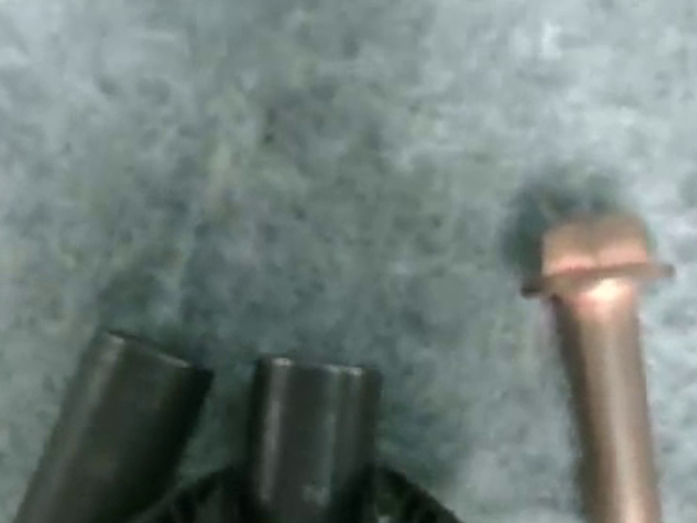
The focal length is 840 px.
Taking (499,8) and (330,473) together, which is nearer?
(330,473)

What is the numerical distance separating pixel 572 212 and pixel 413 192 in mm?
24

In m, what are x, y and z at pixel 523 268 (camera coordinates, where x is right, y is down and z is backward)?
(0.026, 0.001, -0.126)

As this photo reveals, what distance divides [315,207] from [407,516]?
0.048 metres

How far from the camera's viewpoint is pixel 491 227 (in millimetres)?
127

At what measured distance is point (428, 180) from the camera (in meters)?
0.128

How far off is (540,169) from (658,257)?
0.071ft

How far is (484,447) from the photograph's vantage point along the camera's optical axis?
0.401 feet

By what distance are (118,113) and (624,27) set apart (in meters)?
0.077

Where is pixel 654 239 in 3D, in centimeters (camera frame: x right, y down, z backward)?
(4.5, -0.3, -12.6)

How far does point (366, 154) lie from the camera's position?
129 mm

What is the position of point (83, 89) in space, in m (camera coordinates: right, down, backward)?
(-0.040, -0.026, -0.132)

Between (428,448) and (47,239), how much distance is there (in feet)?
0.215

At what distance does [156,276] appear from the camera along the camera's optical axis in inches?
5.01

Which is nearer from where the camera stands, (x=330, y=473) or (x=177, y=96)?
(x=330, y=473)

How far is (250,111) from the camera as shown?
13.0cm

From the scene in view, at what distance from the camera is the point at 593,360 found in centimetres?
11.7

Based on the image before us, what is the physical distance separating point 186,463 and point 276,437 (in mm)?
20

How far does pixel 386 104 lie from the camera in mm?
130

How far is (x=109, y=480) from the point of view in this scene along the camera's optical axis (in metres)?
0.113
